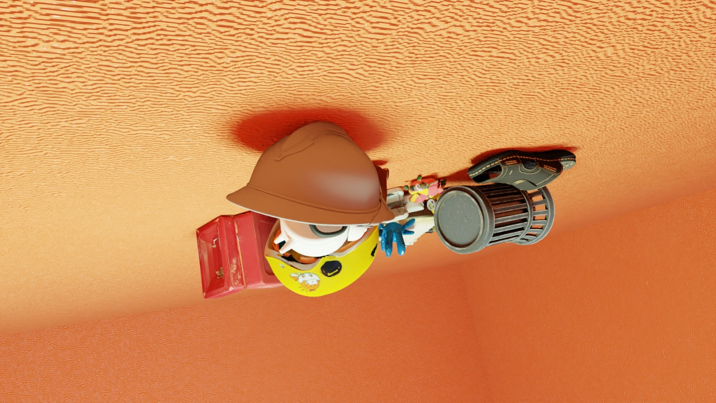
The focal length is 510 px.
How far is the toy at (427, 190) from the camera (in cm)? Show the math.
Edge pixels: (403, 187), (443, 187)
True size parallel to the image plane ≈ 8.5 cm
Size in pixels = 443 - 403 = 40 px
Distance = focal length * true size / size in pixels = 510 * 8.5 / 40 = 108.4 cm
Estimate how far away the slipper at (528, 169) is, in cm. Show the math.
Edge pixels: (468, 168), (572, 166)
True size parallel to the image plane ≈ 20.6 cm
Size in pixels = sqrt((572 - 468)^2 + (168 - 166)^2) = 104 px
Distance = focal length * true size / size in pixels = 510 * 20.6 / 104 = 101.0 cm
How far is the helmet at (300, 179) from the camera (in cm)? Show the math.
Edge pixels: (226, 197), (385, 196)
True size parallel to the image plane ≈ 21.0 cm
Size in pixels = sqrt((385 - 226)^2 + (197 - 196)^2) = 159 px
Distance = focal length * true size / size in pixels = 510 * 21.0 / 159 = 67.4 cm
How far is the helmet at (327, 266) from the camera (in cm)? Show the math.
Edge pixels: (264, 256), (374, 259)
True size parallel to the image plane ≈ 22.1 cm
Size in pixels = sqrt((374 - 264)^2 + (259 - 256)^2) = 110 px
Distance = focal length * true size / size in pixels = 510 * 22.1 / 110 = 102.5 cm
